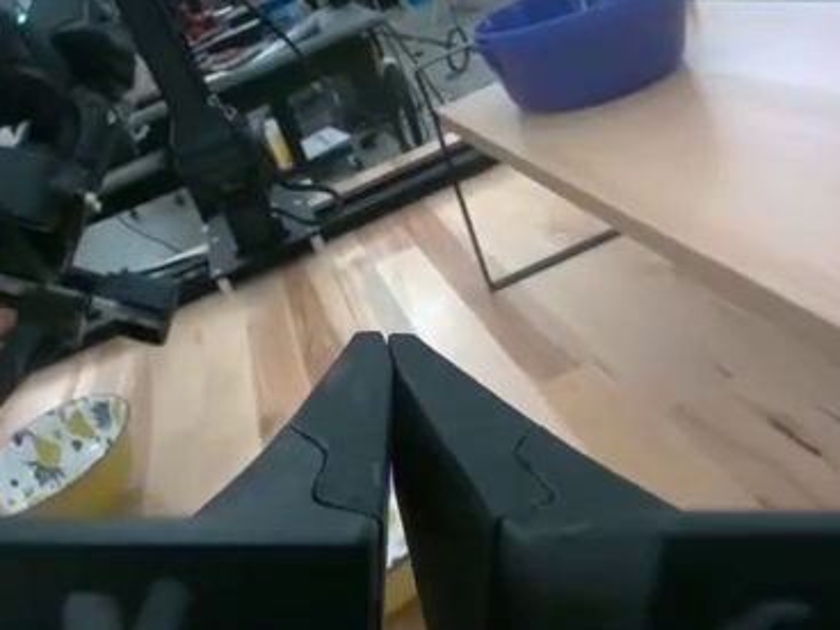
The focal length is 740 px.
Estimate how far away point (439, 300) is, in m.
0.580
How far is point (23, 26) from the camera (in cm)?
40.1
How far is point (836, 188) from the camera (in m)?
0.233
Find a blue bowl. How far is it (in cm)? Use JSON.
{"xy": [580, 42], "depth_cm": 36.9}
